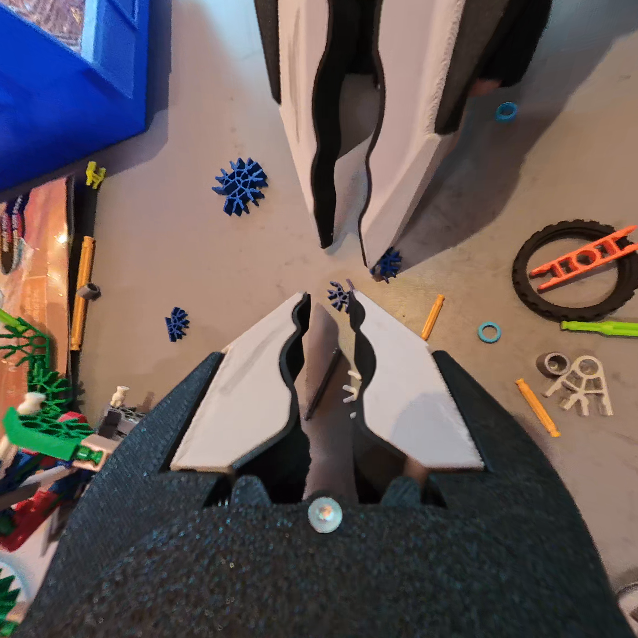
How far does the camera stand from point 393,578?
0.140 feet

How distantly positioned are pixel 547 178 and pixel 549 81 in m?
0.053

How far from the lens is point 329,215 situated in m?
0.152

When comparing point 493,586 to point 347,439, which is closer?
point 493,586

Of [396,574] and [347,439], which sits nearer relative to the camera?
[396,574]

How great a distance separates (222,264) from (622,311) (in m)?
0.205

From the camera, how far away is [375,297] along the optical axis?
156 mm

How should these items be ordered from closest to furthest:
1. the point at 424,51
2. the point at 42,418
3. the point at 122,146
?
the point at 424,51, the point at 42,418, the point at 122,146

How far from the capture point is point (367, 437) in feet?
0.225

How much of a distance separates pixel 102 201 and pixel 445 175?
253 mm

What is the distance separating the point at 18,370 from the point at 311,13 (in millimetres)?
265

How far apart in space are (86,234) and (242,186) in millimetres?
144

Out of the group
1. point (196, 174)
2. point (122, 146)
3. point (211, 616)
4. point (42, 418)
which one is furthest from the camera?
point (122, 146)

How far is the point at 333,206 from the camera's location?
15.1 centimetres

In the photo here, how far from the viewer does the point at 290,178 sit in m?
0.189

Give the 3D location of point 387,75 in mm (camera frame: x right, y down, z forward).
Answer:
(22, -78, 96)

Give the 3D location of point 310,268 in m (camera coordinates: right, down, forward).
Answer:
(-0.004, -0.029, 0.172)

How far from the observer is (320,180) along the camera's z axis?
138mm

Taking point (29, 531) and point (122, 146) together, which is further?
point (122, 146)

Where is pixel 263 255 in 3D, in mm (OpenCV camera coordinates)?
(-33, -39, 184)

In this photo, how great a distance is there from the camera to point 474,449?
0.064 m

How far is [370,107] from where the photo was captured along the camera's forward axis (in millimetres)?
151

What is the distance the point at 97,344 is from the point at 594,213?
0.301 m
